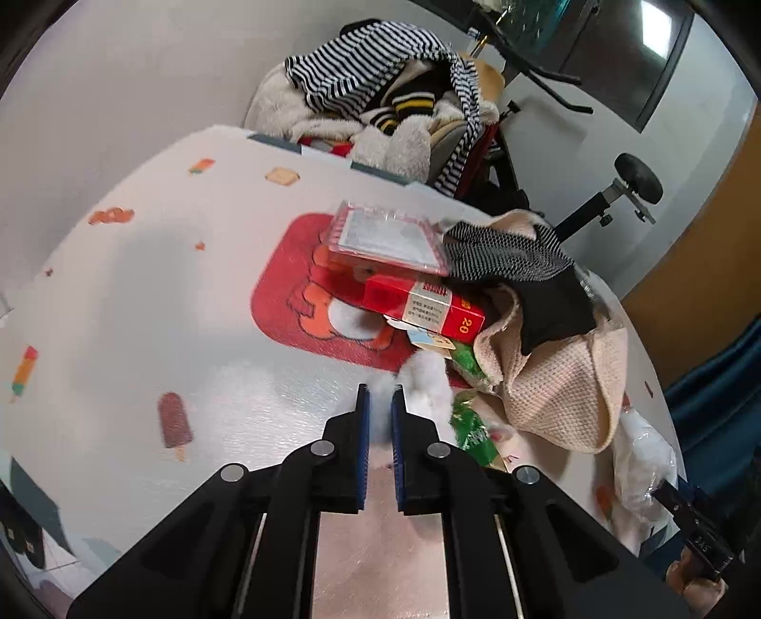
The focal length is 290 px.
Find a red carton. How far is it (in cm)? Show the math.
Position in the image: (429, 306)
Opposite edges: (365, 283), (482, 324)
Apparent size = √((482 - 365)² + (324 - 283)²) = 124 px
Actual size ≈ 9.1 cm
Distance from the camera = focal length × actual size / apparent size = 290 × 9.1 / 124 = 21.3 cm
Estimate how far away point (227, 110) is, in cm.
65.6
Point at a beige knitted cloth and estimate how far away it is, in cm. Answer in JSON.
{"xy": [564, 392], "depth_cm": 18.5}
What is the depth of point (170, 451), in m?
0.13
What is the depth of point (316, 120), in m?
0.61
